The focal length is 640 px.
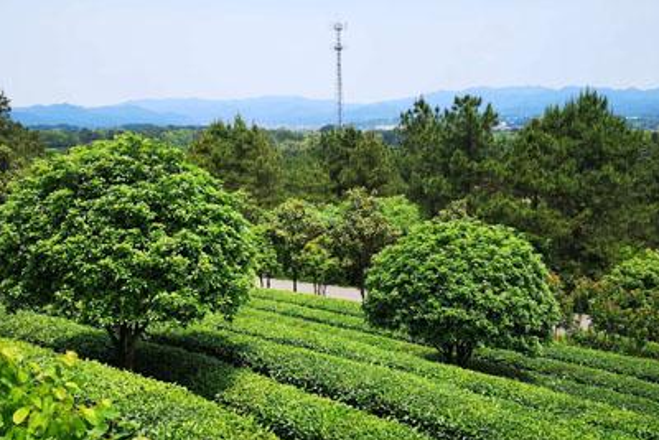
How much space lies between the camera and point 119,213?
11158 millimetres

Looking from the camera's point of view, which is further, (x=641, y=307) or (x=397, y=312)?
(x=641, y=307)

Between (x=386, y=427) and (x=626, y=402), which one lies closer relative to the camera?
(x=386, y=427)

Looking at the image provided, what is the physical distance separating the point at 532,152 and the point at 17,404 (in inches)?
1336

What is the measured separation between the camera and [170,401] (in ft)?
29.3

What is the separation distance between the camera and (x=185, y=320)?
11.0m

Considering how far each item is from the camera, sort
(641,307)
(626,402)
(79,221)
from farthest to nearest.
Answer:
(641,307)
(626,402)
(79,221)

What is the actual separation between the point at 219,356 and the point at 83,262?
4.50 m

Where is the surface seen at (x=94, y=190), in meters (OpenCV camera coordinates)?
(-4.22, -0.53, 11.40)

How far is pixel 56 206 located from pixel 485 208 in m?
25.2

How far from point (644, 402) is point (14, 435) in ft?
48.0

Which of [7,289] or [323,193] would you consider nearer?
[7,289]

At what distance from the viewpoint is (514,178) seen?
33.6 meters

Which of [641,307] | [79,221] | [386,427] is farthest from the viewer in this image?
[641,307]

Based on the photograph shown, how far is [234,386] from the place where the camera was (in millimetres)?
10886

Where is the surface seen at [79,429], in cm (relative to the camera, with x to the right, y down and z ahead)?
(-127, 106, 322)

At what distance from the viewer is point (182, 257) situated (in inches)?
421

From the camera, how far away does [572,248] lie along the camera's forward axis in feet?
113

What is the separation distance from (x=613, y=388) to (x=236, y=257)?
10379mm

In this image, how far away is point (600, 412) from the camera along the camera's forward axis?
11985mm

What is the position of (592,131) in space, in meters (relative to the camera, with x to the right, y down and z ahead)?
(14.04, -4.75, 34.23)

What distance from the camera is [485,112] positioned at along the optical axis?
1412 inches

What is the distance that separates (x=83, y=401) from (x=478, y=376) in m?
7.91
